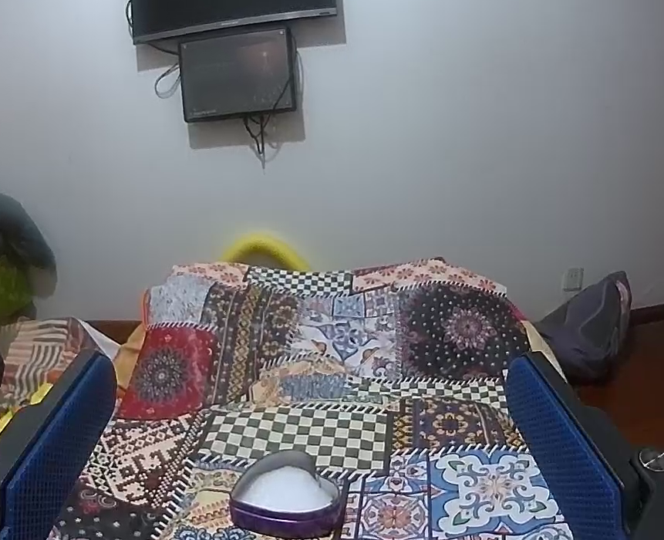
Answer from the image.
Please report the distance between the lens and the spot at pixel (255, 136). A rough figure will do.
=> 1.6 m.
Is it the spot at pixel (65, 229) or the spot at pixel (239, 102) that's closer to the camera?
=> The spot at pixel (239, 102).
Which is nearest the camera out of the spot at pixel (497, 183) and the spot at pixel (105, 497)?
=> The spot at pixel (105, 497).
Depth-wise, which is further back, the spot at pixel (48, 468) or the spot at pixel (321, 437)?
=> The spot at pixel (321, 437).
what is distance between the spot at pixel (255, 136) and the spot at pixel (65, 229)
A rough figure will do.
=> 0.9 m.
